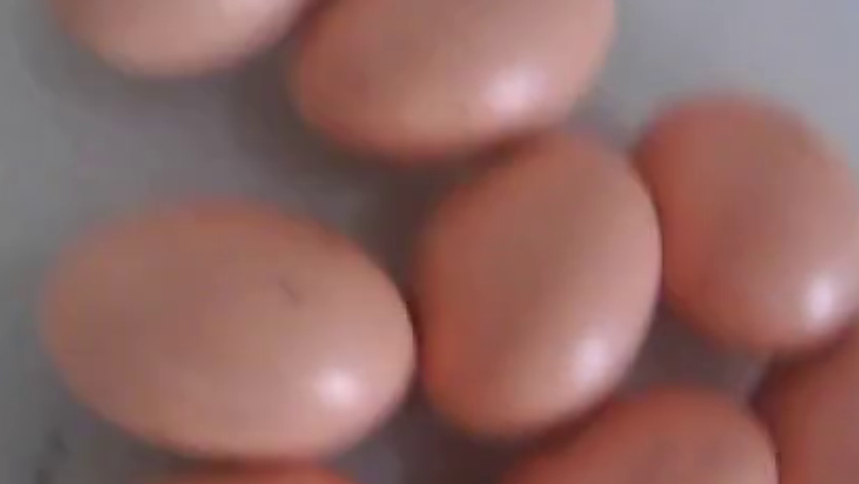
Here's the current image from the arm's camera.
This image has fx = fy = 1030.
If this photo were mirrored top-to-bottom, would the front-row egg at x=535, y=265 appear on the right or left of the brown egg at x=225, y=327?
right

Swinging the camera right or left: which one points it more at the brown egg at x=225, y=327?
left

